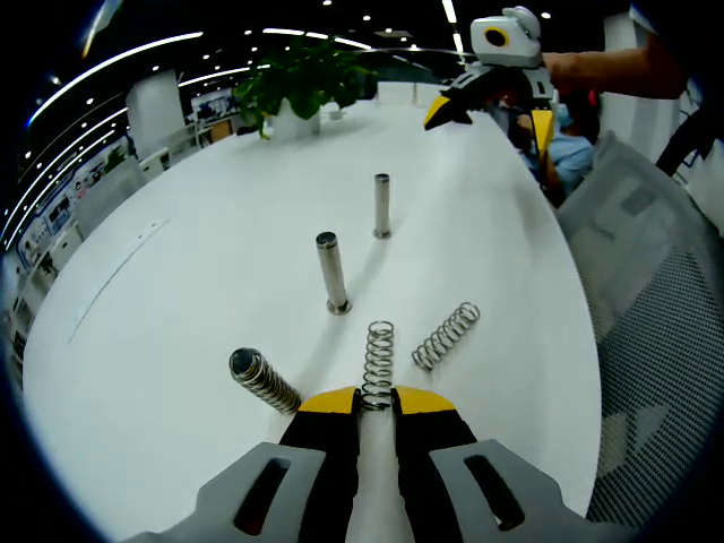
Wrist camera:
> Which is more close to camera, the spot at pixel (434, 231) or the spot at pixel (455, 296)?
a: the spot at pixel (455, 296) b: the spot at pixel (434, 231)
a: the spot at pixel (455, 296)
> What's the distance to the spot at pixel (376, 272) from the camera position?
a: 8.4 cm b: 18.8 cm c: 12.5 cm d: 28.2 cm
b: 18.8 cm
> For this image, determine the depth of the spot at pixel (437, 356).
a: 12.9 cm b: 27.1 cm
a: 12.9 cm
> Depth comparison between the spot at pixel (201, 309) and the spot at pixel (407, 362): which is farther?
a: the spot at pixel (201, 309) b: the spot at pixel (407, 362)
a: the spot at pixel (201, 309)
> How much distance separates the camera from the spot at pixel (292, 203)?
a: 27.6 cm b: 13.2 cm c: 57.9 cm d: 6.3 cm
a: 27.6 cm
